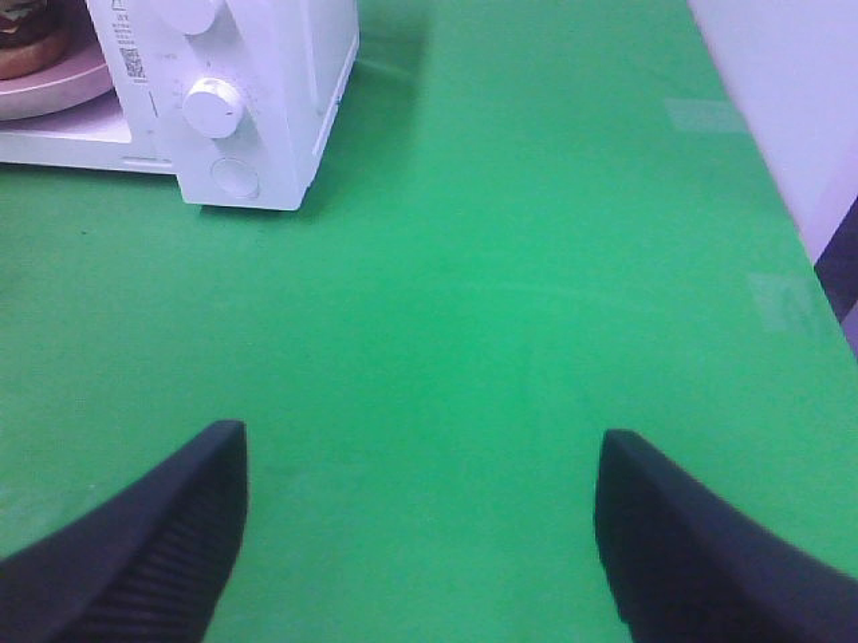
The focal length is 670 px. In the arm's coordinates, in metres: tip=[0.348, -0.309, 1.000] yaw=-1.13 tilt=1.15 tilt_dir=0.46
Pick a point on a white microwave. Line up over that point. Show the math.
White microwave: pixel (255, 95)
Going straight down, the gripper lands: below the picture
Gap right in the picture ~ -0.117 m
Gap up in the picture ~ 0.355 m
Picture right, in the arm's axes = (cos(yaw), sin(yaw)) = (cos(-1.13), sin(-1.13)) = (0.427, -0.904)
Picture up, in the arm's axes = (-sin(yaw), cos(yaw)) = (0.904, 0.427)
Move = gap right * picture right + gap up * picture up = -0.117 * (0.427, -0.904) + 0.355 * (0.904, 0.427) = (0.271, 0.257) m
Goal = tip + move = (0.348, -0.309) + (0.271, 0.257) = (0.619, -0.052) m
Distance to move = sqrt(0.271**2 + 0.257**2) = 0.373 m
Already lined up (within 0.02 m)? 0.373 >= 0.02, so no
